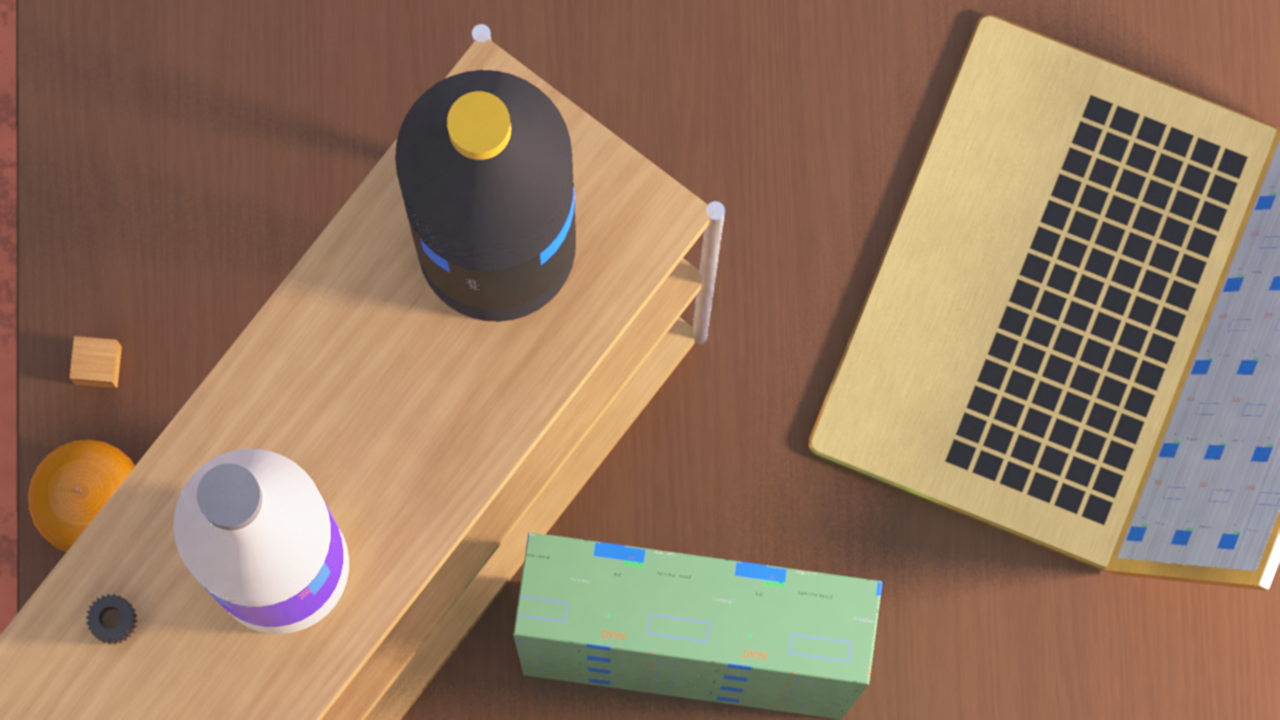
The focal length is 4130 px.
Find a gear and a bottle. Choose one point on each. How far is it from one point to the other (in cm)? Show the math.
Gear: pixel (121, 628), depth ≈ 222.7 cm
Bottle: pixel (261, 540), depth ≈ 201.6 cm
Gap in the image plane ≈ 11.0 cm
Depth gap = 222.7 - 201.6 = 21.1 cm
Straight-line distance = sqrt(gap in the image plane^2 + depth gap^2) = sqrt(11.0^2 + 21.1^2) = 23.8 cm
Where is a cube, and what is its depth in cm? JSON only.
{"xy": [95, 362], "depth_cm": 267.0}
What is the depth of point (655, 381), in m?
2.68
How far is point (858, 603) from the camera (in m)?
2.39
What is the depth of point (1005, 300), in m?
2.70
